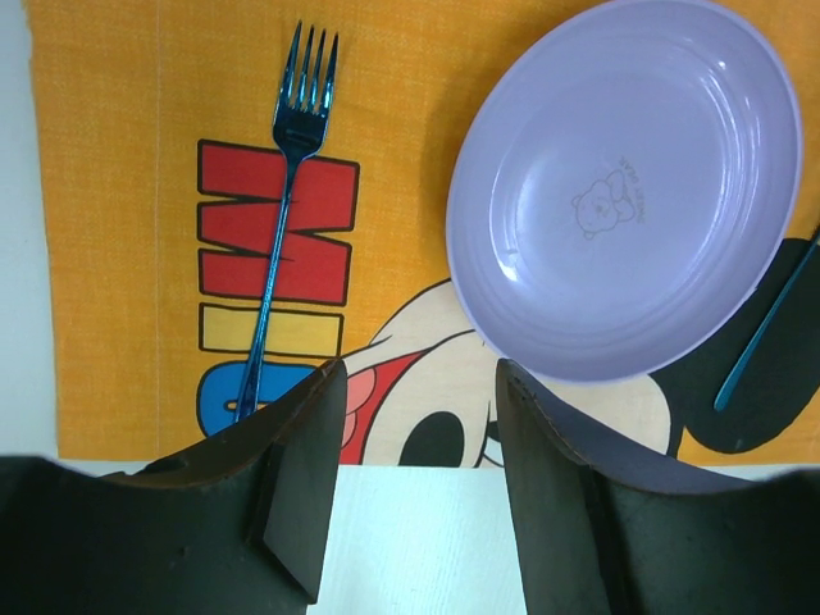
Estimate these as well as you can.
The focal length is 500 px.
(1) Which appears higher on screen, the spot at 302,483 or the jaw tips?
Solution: The jaw tips.
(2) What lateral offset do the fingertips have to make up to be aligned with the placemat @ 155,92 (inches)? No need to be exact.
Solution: 5 in left.
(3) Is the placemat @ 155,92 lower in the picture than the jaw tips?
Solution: No.
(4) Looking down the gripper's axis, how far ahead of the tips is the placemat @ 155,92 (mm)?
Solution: 127 mm.
